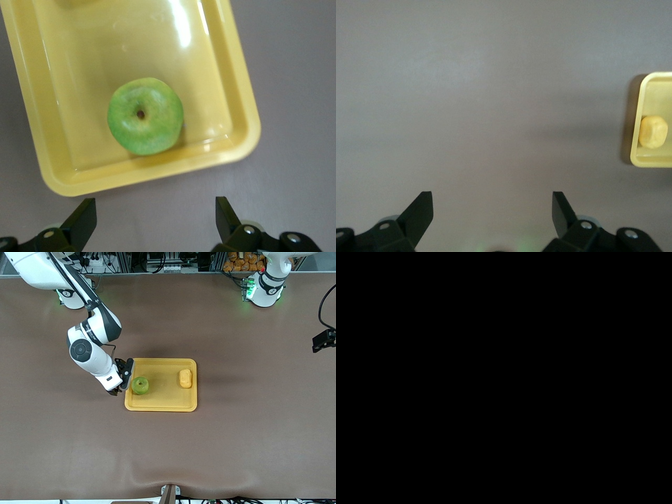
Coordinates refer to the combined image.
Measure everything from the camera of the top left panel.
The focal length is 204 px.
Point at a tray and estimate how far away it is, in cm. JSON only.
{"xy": [231, 105], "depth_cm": 24.5}
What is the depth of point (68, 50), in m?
0.261
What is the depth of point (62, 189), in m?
0.238
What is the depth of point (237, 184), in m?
0.250
